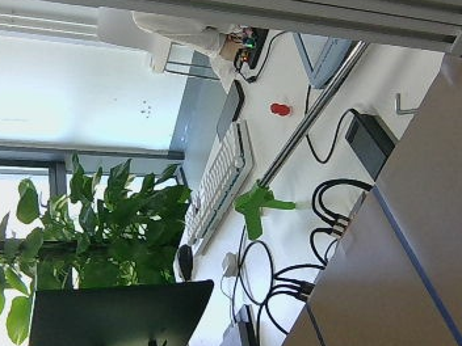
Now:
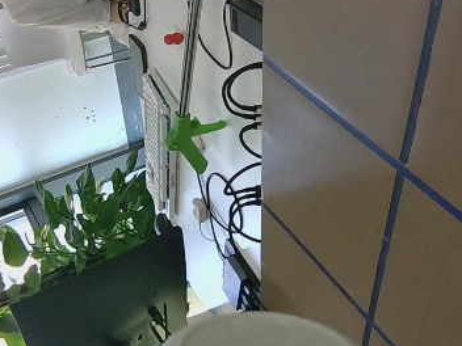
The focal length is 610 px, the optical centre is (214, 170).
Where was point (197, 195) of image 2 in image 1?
[233, 251]
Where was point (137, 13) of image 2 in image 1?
[252, 66]
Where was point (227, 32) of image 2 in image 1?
[338, 132]
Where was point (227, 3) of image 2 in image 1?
[351, 110]
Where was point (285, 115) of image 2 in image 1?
[370, 245]
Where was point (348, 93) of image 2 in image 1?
[447, 265]
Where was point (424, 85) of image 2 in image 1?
out of view
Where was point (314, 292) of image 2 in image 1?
out of view
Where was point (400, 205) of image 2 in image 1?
out of view
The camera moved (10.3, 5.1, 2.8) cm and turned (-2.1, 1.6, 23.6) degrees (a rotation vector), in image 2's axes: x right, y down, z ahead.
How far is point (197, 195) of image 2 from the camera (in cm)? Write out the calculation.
Match in image 1: (233, 251)
Lens distortion: small
Corrected for the turn = (233, 251) rotated by (2.1, -1.6, -23.6) degrees = (243, 218)
Shift in x = 243 - 197 = 46 px
Pixels from centre = 243 - 214 = 29 px
Depth = (focal length * move right - pixels from centre * move ahead) / shift = (610 * 10.3 - 29 * 2.8) / 46 = (6283 - 81.2) / 46 = 6201.8 / 46 = 134.8 cm
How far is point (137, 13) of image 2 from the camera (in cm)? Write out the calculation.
Match in image 1: (252, 66)
Lens distortion: small
Corrected for the turn = (252, 66) rotated by (2.1, -1.6, -23.6) degrees = (186, 40)
Shift in x = 186 - 137 = 49 px
Pixels from centre = 186 - 214 = -28 px
Depth = (focal length * move right - pixels from centre * move ahead) / shift = (610 * 10.3 - (-28) * 2.8) / 49 = (6283 - (-78.4)) / 49 = 6361.4 / 49 = 129.8 cm
